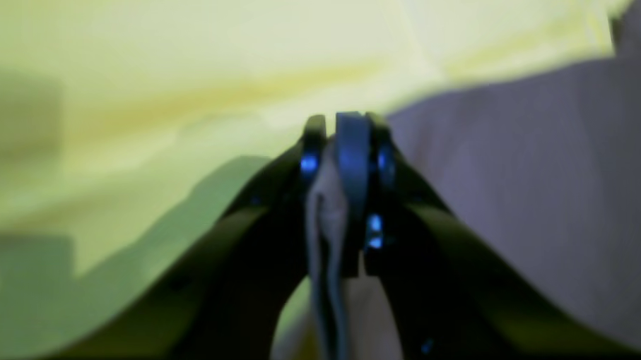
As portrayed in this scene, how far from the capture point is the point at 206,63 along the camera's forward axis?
16.0 cm

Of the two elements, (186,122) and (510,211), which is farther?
(510,211)

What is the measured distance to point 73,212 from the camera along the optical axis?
5.23 inches

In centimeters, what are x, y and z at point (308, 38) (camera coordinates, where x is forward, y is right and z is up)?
(18.4, -0.6, 6.9)

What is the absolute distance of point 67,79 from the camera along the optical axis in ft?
0.445

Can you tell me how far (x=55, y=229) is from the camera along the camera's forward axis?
5.13 inches

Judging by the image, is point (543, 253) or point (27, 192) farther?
point (543, 253)

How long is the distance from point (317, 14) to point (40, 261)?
15.3 cm

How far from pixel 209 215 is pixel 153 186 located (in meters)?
0.023

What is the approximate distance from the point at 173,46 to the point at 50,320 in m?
0.106

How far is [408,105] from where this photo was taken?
0.203 m

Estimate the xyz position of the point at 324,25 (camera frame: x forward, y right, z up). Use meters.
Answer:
(0.189, 0.002, 0.077)

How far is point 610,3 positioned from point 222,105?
378mm

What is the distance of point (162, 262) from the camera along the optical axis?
144 mm

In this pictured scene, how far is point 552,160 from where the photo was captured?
0.250 meters

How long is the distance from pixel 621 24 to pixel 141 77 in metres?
0.408

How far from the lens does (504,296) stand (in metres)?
0.060

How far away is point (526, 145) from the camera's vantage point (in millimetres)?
240

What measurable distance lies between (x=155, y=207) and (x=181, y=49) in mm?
64

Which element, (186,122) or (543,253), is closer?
(186,122)

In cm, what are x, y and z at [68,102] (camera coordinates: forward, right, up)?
(13.5, -8.7, 2.7)
